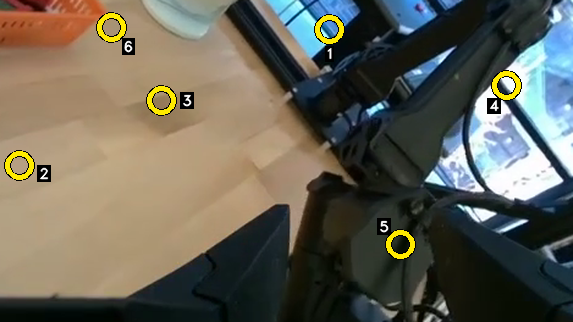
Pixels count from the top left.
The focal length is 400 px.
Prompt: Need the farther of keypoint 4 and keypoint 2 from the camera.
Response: keypoint 4

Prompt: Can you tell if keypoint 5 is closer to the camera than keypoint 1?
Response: yes

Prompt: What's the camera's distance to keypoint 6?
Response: 496mm

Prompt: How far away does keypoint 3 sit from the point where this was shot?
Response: 487mm

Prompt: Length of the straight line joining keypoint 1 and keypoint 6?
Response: 704mm

